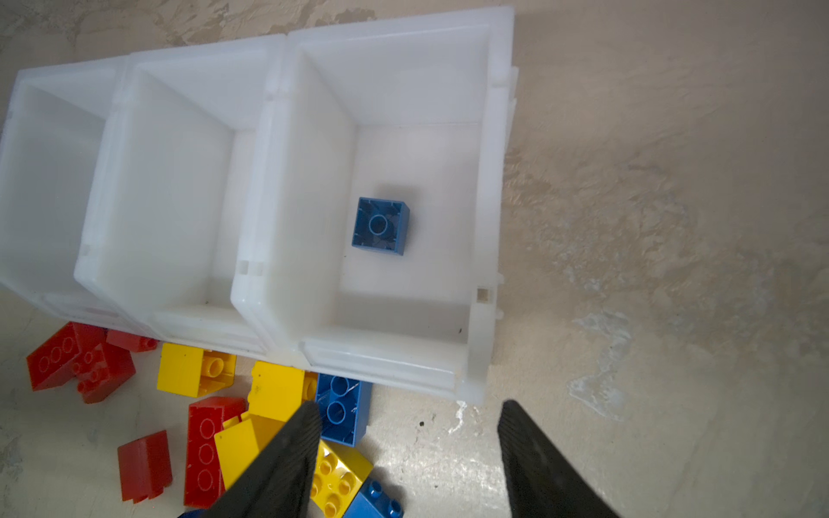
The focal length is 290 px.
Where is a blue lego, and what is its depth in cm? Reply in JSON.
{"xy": [381, 225], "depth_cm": 20.0}
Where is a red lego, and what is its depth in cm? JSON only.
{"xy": [145, 470], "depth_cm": 23.2}
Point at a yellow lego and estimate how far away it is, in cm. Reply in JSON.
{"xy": [197, 371], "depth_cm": 21.0}
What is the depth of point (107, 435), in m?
0.264
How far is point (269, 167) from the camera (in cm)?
15.6
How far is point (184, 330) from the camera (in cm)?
20.9
